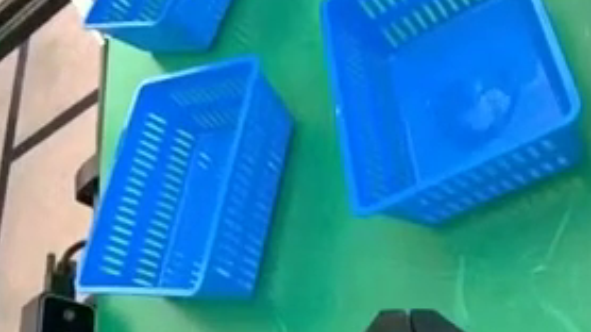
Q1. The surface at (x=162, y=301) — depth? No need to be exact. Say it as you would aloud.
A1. forty-seven centimetres

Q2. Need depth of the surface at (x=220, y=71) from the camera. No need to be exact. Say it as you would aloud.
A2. forty-four centimetres

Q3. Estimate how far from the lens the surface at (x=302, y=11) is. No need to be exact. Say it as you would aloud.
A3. fifty-one centimetres

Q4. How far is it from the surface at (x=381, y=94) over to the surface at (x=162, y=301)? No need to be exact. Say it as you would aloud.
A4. twenty-one centimetres

